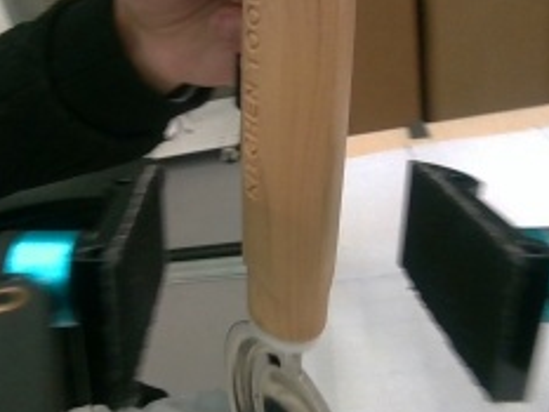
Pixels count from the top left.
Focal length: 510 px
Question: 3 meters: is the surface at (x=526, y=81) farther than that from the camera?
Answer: no

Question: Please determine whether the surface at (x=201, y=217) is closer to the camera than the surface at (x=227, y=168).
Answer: yes

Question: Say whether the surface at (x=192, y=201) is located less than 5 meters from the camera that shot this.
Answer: yes

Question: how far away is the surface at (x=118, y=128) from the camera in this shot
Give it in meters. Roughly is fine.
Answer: In camera coordinates, the surface at (x=118, y=128) has a depth of 0.3 meters.

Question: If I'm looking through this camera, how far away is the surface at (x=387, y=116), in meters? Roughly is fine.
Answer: The surface at (x=387, y=116) appears at a camera distance of 2.0 meters.

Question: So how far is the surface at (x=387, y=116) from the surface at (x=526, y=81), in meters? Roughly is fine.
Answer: The real-world distance between the surface at (x=387, y=116) and the surface at (x=526, y=81) is approximately 0.5 meters.

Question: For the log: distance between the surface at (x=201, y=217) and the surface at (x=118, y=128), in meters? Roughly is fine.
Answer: The distance from the surface at (x=201, y=217) to the surface at (x=118, y=128) is 1.6 meters.

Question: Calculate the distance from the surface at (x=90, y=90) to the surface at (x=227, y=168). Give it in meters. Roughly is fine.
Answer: In the real scene, the surface at (x=90, y=90) and the surface at (x=227, y=168) are separated by 1.9 meters, point to point.

